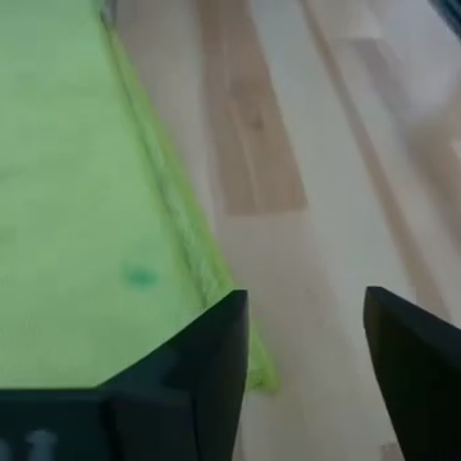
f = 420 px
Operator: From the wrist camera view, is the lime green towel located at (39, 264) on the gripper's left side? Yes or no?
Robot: yes
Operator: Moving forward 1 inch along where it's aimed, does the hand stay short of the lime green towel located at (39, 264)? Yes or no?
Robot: yes
